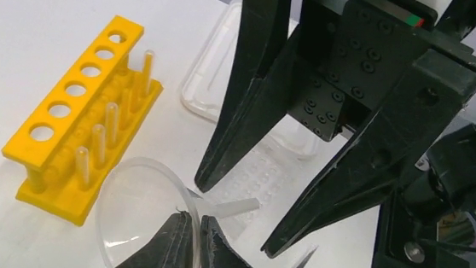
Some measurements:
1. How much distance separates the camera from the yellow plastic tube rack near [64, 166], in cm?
42.1 centimeters
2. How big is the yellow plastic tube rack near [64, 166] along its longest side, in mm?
243 millimeters
